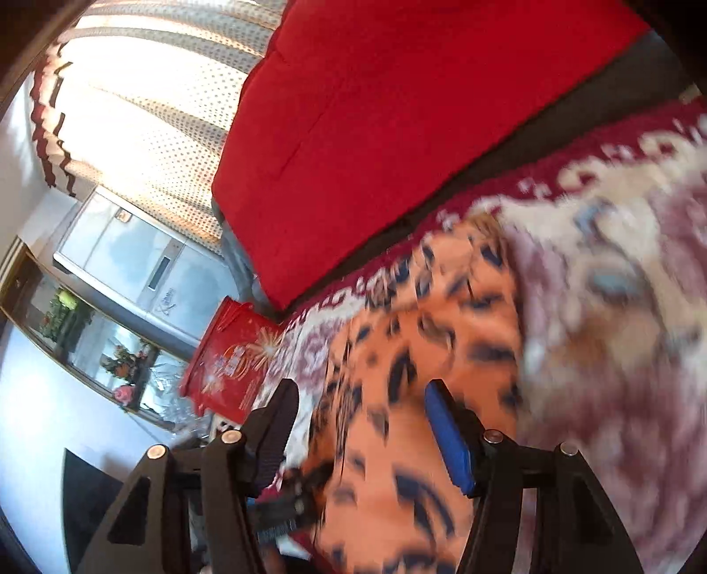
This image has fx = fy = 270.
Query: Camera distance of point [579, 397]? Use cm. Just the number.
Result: 11.1
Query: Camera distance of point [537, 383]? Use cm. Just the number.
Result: 14.0
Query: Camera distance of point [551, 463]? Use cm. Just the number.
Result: 5.9
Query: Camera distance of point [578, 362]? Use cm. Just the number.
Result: 12.1
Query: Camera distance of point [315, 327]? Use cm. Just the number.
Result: 50.6
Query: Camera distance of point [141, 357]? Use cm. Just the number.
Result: 126.6
